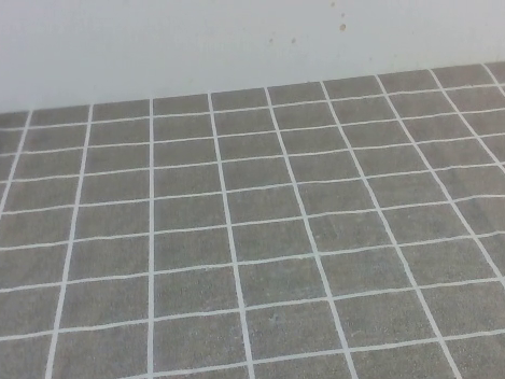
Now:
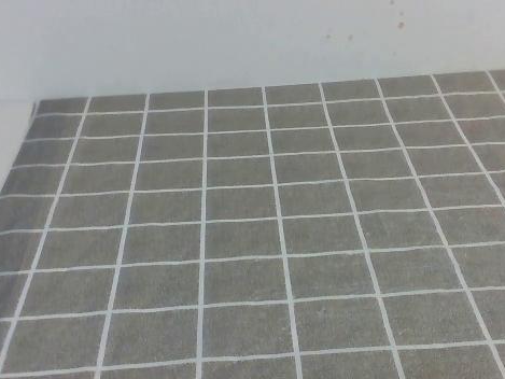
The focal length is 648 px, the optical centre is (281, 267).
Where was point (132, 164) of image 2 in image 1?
[77, 177]
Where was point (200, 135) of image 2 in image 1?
[146, 144]
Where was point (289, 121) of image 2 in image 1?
[236, 126]
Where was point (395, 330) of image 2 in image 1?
[347, 332]
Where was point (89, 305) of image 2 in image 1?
[35, 325]
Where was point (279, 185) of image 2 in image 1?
[228, 192]
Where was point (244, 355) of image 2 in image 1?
[197, 368]
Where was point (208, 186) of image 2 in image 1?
[155, 197]
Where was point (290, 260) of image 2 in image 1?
[240, 267]
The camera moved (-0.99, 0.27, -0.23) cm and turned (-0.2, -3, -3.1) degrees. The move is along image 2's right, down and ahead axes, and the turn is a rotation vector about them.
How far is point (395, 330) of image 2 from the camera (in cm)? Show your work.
In image 1: (347, 332)
Lens distortion: small
With the camera's turn undone = (347, 332) rotated by (0.2, 3, 3.1) degrees = (378, 335)
Disparity in x = 378 - 395 = -17 px
Pixels from centre = 378 - 281 = 97 px
Depth = (focal length * move right - pixels from centre * move ahead) / disparity = (648 * (-0.99) - 97 * (-0.23)) / (-17) = (-641.52 - (-22.31)) / (-17) = -619.21 / (-17) = 36.4 cm
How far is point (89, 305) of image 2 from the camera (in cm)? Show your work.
In image 1: (35, 325)
Lens distortion: small
With the camera's turn undone = (35, 325) rotated by (0.2, 3, 3.1) degrees = (71, 309)
Disparity in x = 71 - 89 = -18 px
Pixels from centre = 71 - 281 = -210 px
Depth = (focal length * move right - pixels from centre * move ahead) / disparity = (648 * (-0.99) - (-210) * (-0.23)) / (-18) = (-641.52 - 48.3) / (-18) = -689.82 / (-18) = 38.3 cm
